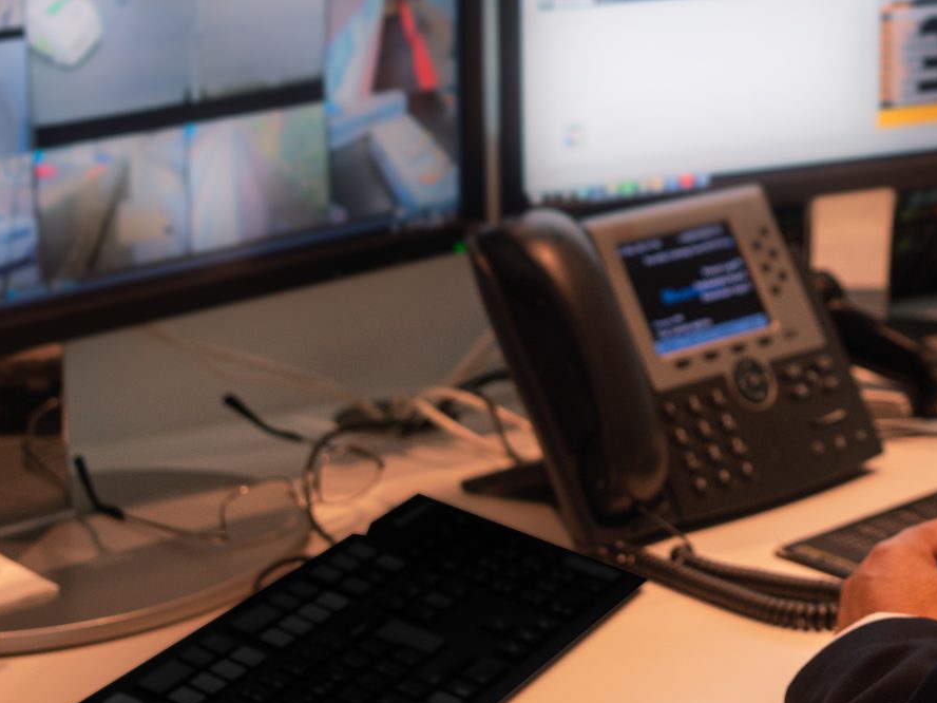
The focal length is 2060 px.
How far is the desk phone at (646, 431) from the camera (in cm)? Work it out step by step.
Edges: (469, 248), (879, 448)
Actual size across the line of sight ≈ 30.9 cm
Size in the image = sqrt((879 - 469)^2 + (448 - 248)^2) = 456 px
Depth = focal length * actual size / size in the image = 2060 * 30.9 / 456 = 139.6 cm
